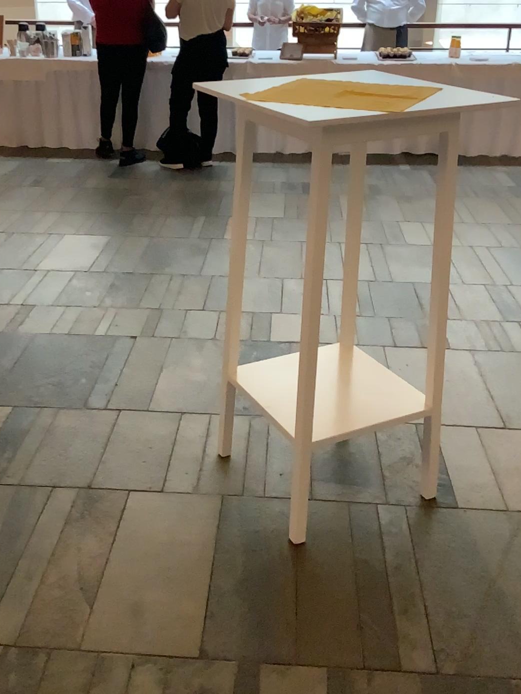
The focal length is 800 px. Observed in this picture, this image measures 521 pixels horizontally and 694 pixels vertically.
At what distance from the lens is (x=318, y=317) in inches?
85.3

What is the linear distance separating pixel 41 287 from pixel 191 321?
2.76ft

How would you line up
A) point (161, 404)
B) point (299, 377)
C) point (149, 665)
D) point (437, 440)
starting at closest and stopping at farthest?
point (149, 665) < point (299, 377) < point (437, 440) < point (161, 404)

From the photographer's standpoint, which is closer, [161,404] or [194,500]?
[194,500]

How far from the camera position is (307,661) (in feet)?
6.17

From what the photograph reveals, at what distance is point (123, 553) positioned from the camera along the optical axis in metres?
2.20

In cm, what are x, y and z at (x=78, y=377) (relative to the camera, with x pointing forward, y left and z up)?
(306, 70, -12)

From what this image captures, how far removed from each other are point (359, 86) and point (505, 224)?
10.1 feet

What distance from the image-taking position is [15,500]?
238cm

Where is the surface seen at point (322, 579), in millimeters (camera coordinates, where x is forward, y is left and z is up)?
(2129, -160, -604)

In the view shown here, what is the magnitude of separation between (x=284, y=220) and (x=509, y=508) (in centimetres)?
270

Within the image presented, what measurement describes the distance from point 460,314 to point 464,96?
1.74 m

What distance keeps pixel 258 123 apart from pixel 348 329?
0.78 m

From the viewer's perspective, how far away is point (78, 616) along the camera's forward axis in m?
1.98

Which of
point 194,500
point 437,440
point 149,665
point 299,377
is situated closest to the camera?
point 149,665

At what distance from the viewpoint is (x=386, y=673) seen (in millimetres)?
1861

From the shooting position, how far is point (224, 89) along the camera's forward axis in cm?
207

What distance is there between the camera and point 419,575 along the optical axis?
2.15 meters

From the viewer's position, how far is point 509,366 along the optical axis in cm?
319

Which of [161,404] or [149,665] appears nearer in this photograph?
[149,665]

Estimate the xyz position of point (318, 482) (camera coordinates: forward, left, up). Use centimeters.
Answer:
(250, -18, -42)

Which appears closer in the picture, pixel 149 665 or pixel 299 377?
pixel 149 665

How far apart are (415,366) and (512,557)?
124cm
